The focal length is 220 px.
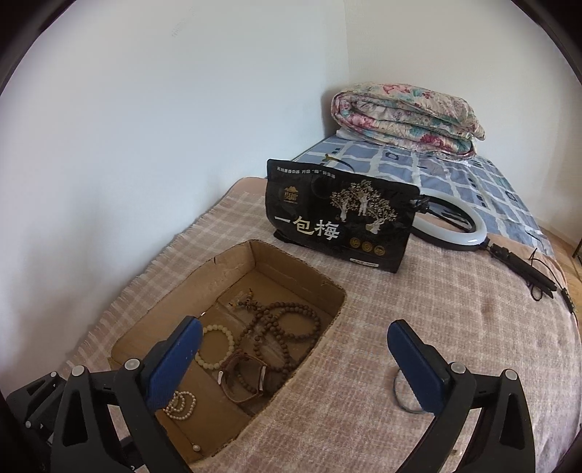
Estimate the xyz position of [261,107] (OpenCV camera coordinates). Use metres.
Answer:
(-0.091, -0.425, 0.550)

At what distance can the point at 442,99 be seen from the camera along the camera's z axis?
2.051 feet

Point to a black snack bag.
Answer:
(338,218)

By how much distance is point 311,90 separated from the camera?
2.504 ft

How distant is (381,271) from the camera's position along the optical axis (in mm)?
337

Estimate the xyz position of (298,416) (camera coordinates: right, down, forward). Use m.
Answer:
(0.007, 0.173, 0.193)

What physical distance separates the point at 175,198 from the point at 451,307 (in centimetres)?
54.0

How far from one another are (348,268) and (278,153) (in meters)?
0.533

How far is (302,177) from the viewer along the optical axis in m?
0.320

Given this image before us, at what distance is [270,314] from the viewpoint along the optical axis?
269mm

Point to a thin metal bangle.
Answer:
[402,398]

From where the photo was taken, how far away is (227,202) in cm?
50.9

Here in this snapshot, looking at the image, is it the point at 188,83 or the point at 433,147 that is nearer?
the point at 188,83

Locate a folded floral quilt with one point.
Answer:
[404, 116]

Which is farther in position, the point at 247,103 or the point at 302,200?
the point at 247,103

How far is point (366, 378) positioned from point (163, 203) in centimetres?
45.2

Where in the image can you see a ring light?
(469, 233)

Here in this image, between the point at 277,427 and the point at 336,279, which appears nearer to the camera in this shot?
the point at 277,427

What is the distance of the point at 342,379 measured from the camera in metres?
0.220

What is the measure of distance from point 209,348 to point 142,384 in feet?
0.702

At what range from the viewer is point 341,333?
0.871ft
